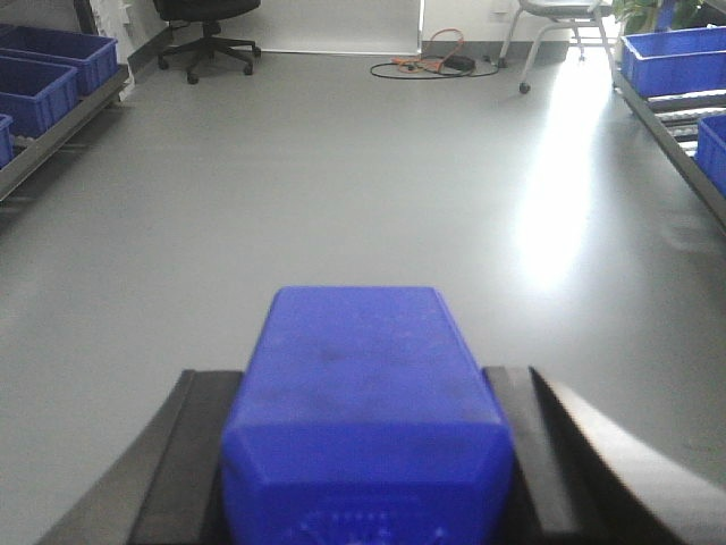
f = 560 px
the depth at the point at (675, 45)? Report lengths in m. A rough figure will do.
approximately 2.4 metres
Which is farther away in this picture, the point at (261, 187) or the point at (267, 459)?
the point at (261, 187)
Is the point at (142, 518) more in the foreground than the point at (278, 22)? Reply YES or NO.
YES
